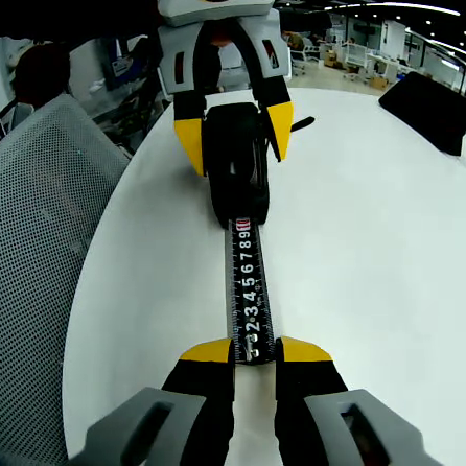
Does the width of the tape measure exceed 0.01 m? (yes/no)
Yes
